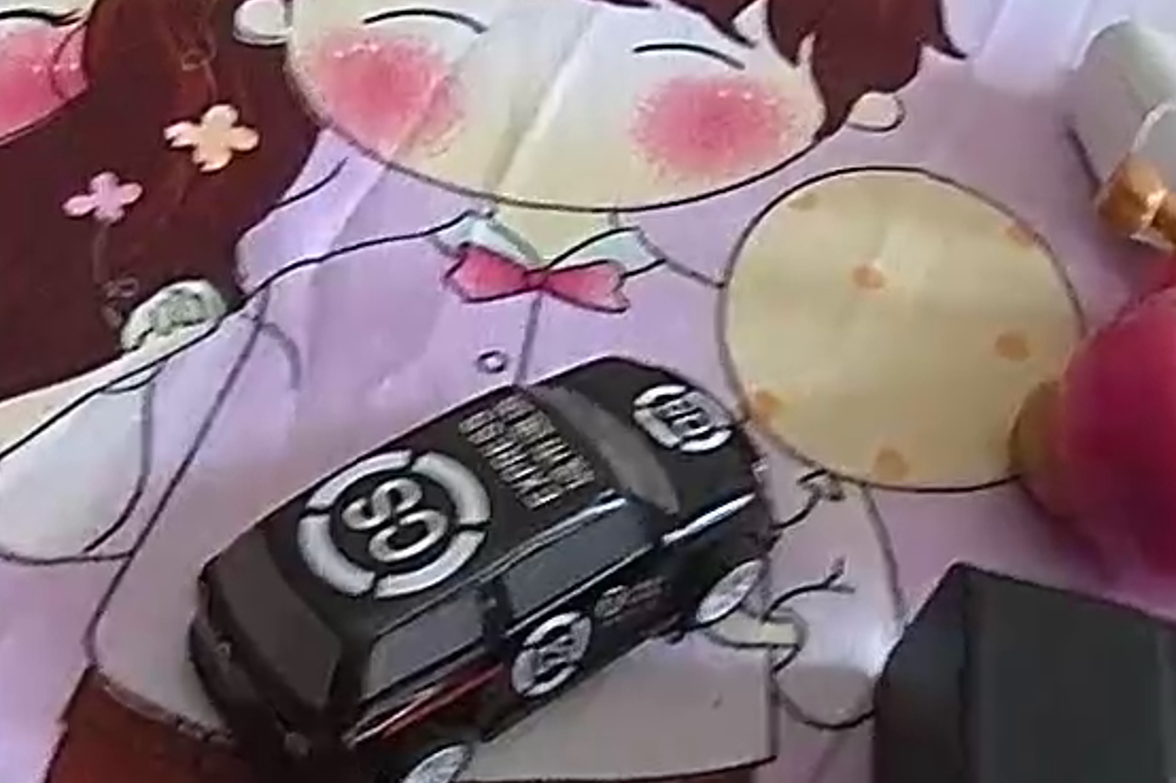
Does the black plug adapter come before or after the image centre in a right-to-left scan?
Before

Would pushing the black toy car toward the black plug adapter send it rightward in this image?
Yes

